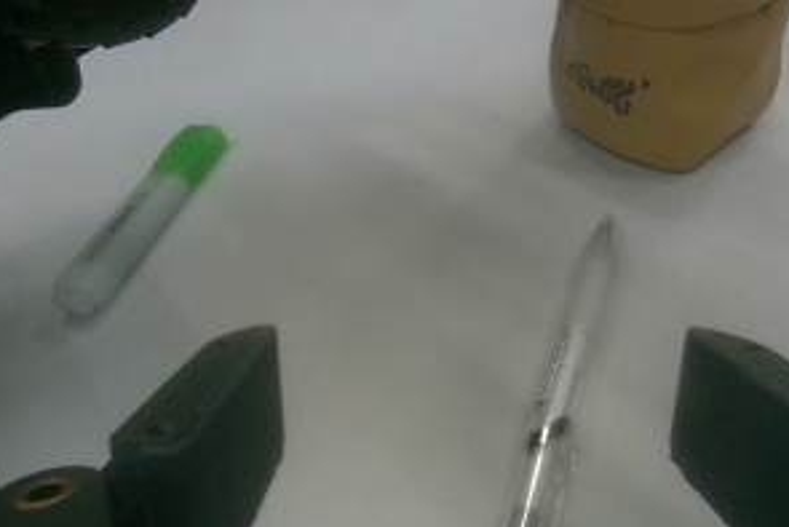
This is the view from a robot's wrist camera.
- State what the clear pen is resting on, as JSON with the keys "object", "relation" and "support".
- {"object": "clear pen", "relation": "on", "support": "white surface"}
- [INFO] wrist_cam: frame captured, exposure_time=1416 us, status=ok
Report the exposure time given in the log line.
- 1416 us
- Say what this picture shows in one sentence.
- A green-ended marker, a clear pen and a tan container with dark lettering sit on a white surface, with dark gripper parts at the edges of the view.
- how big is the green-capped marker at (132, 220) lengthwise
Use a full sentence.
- Along its longest axis, the green-capped marker at (132, 220) measures 12.2 cm.
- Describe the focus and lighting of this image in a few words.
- Slightly blurry, with dim, soft lighting
